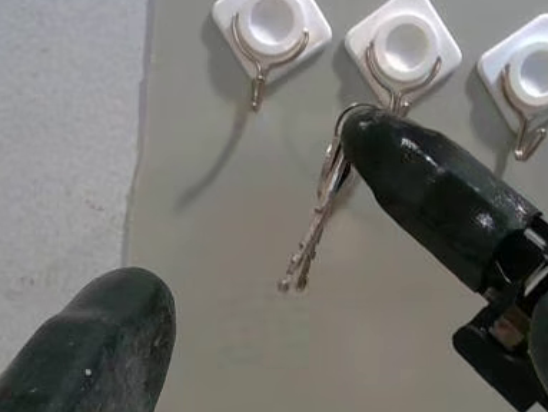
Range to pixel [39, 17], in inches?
10.6 inches

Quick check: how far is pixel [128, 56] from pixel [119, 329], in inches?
8.5 inches

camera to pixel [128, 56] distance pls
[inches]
10.6 inches

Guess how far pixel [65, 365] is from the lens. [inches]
2.6 inches

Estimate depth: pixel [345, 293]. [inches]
10.9 inches

